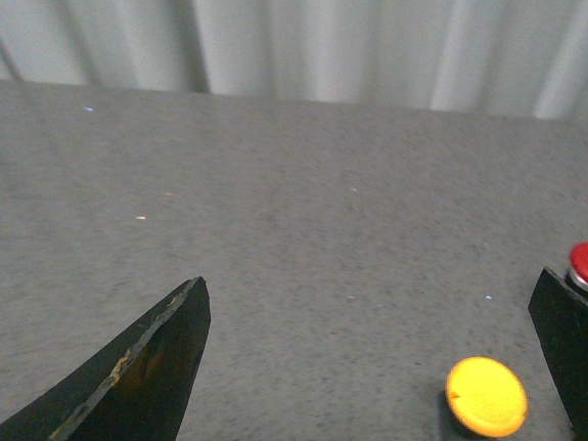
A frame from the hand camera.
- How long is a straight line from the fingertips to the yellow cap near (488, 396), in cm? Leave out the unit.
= 14.2
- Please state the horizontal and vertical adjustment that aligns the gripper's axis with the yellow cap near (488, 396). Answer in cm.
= 7.1 to the right, 11.3 down
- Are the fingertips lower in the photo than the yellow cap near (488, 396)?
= no
